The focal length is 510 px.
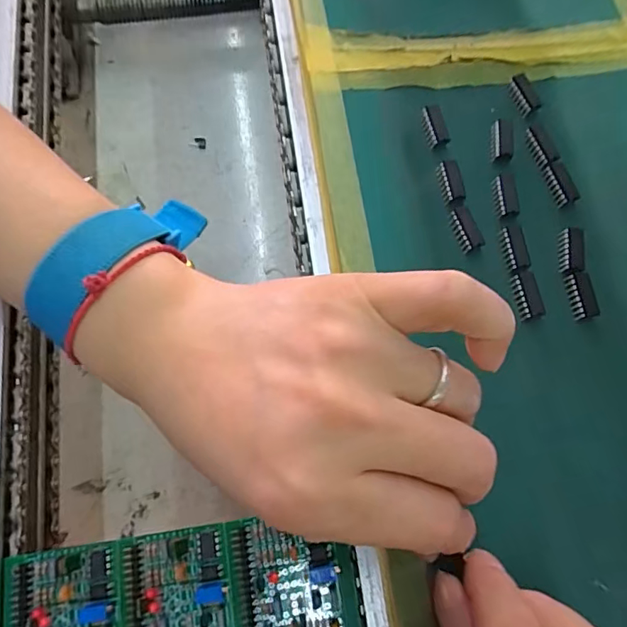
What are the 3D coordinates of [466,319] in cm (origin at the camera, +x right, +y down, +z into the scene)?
(4.0, 0.2, 13.6)

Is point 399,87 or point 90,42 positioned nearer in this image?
point 399,87

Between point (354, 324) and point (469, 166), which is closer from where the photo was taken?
point (354, 324)

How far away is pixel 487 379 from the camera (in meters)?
0.214

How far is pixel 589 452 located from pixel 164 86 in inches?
14.59

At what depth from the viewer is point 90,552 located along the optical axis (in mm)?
190

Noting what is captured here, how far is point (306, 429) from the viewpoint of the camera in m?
0.125

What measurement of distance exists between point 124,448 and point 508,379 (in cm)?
21.8

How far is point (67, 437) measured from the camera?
30.4 cm

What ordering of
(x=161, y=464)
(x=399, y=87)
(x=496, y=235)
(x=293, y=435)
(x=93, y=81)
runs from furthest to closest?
(x=93, y=81), (x=161, y=464), (x=399, y=87), (x=496, y=235), (x=293, y=435)

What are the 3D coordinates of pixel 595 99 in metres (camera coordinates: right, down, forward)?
(0.137, -0.104, 0.250)

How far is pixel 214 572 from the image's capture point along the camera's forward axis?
0.623 ft

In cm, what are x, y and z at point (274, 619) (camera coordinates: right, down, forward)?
(-1.4, 11.0, 18.5)

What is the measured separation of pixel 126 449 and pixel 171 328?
0.571 ft

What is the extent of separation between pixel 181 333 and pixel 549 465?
0.153 meters

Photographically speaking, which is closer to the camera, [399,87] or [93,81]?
[399,87]

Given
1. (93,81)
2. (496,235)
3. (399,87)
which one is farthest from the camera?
(93,81)

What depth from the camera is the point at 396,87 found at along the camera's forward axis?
0.245 metres

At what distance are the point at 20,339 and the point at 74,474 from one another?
115 mm

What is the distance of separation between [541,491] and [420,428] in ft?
0.338

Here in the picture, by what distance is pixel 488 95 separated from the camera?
0.248m

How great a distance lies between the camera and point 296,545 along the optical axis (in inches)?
7.57

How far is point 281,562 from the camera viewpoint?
0.191 metres
